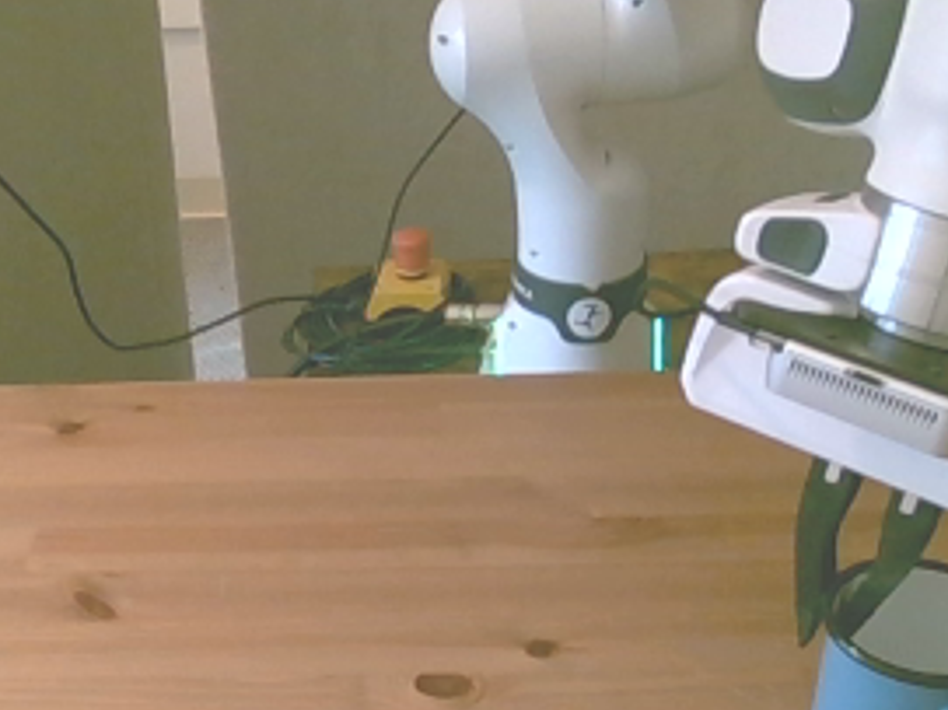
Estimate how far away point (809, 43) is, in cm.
57.4
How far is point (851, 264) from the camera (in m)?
0.564
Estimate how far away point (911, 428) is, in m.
0.589
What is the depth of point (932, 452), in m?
0.586
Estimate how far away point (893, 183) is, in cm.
54.7
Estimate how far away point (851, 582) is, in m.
0.633
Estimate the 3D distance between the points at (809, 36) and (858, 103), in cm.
3.7
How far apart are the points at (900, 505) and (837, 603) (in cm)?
5.9
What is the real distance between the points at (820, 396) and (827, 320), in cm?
3.7
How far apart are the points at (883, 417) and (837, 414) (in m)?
0.020
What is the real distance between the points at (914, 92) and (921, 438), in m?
0.145
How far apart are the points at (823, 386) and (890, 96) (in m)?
0.126
